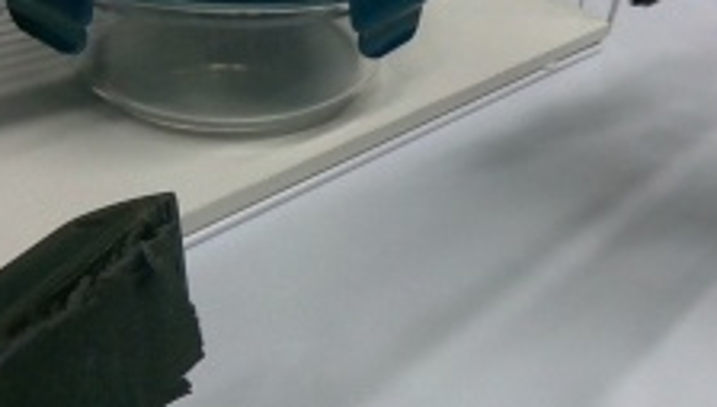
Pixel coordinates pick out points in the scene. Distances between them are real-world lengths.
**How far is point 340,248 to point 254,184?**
~38 mm.

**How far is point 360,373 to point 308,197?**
~81 mm.

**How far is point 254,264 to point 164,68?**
~76 mm.

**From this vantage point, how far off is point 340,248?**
~251 mm.

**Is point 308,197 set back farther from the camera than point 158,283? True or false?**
True.

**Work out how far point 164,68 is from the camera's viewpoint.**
~255 mm.

